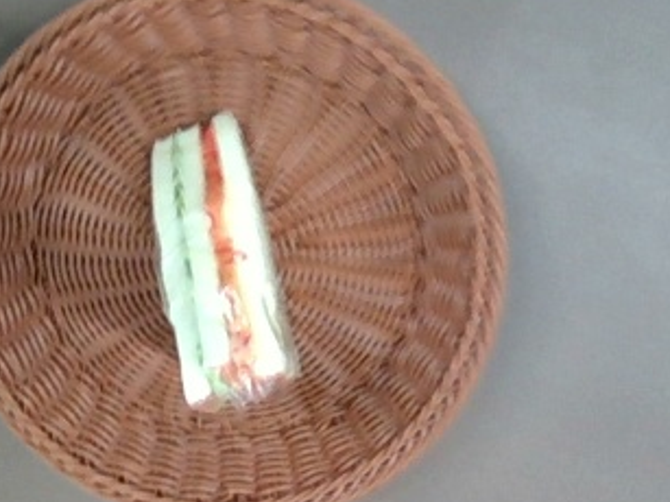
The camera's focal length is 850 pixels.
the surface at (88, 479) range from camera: 457 mm.
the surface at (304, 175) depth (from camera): 461 mm.
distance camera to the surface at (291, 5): 408 mm.
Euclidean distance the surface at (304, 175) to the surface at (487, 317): 123 mm.
